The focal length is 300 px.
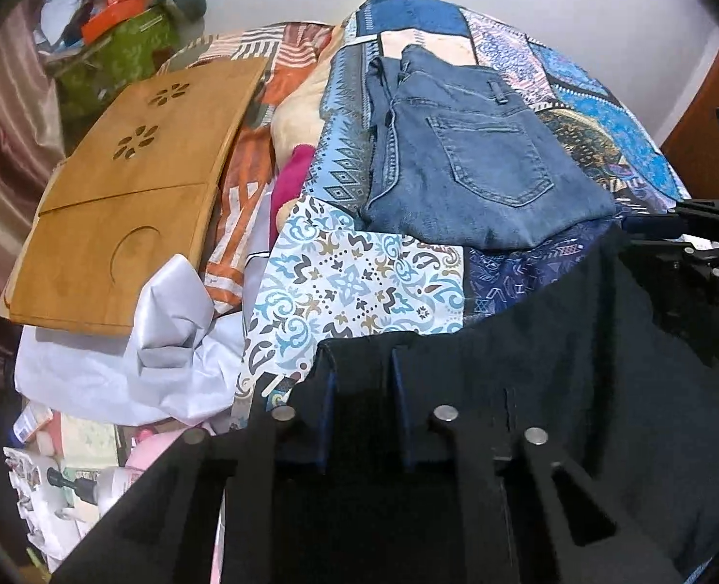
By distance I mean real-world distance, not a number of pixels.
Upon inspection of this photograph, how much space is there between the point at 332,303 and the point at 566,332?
129mm

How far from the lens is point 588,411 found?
0.342 ft

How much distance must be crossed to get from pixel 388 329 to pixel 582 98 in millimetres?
610

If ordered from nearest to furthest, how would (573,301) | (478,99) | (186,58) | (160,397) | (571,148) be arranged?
1. (573,301)
2. (160,397)
3. (571,148)
4. (478,99)
5. (186,58)

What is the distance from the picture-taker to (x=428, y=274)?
187mm

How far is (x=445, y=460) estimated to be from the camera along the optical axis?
0.205ft

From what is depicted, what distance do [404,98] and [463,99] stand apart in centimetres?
8.1

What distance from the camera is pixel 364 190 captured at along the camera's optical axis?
22.9cm

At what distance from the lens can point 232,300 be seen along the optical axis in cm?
26.9

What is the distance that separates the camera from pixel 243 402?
5.10 inches

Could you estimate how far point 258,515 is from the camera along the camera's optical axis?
0.145 ft

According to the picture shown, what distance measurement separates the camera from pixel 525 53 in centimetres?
37.6

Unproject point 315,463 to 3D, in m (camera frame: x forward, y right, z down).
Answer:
(0.063, -0.011, 0.041)

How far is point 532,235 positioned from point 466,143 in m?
0.123

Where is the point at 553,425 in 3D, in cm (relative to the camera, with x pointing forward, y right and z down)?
(10.7, 9.0, 6.3)

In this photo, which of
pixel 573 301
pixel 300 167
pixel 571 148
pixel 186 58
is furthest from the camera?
pixel 186 58

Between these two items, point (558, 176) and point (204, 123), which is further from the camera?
point (204, 123)

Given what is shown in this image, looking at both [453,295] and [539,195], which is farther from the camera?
[539,195]

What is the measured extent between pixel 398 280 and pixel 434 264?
0.103ft

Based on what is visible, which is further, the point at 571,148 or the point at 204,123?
the point at 204,123

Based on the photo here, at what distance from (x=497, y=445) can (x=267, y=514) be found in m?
0.057

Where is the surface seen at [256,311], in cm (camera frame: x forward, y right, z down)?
(14.2, -5.1, 1.0)

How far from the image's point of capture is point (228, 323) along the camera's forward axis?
259mm
